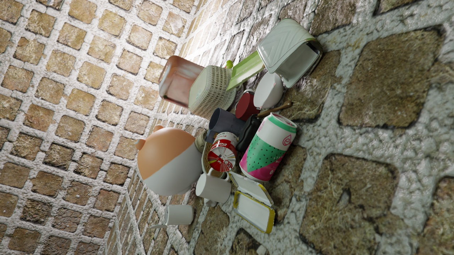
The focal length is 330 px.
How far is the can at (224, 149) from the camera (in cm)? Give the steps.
Opposite edges: (223, 131), (223, 172)
Physical span ≈ 12.8 cm
Span in the image = 172 − 131 = 41 px
Distance = focal length × physical span / span in the image = 330 × 12.8 / 41 = 103.0 cm
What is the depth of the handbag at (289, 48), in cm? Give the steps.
Opposite edges: (267, 33), (310, 72)
Physical span ≈ 16.1 cm
Span in the image = √((310 − 267)² + (72 − 33)²) = 58 px
Distance = focal length × physical span / span in the image = 330 × 16.1 / 58 = 91.6 cm
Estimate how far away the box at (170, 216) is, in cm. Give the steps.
Opposite edges: (149, 226), (192, 220)
Physical span ≈ 16.1 cm
Span in the image = √((192 − 149)² + (226 − 220)²) = 43 px
Distance = focal length × physical span / span in the image = 330 × 16.1 / 43 = 123.6 cm
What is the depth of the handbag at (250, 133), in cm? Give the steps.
Opposite edges: (257, 114), (237, 151)
Physical span ≈ 12.8 cm
Span in the image = √((257 − 237)² + (151 − 114)²) = 42 px
Distance = focal length × physical span / span in the image = 330 × 12.8 / 42 = 100.6 cm
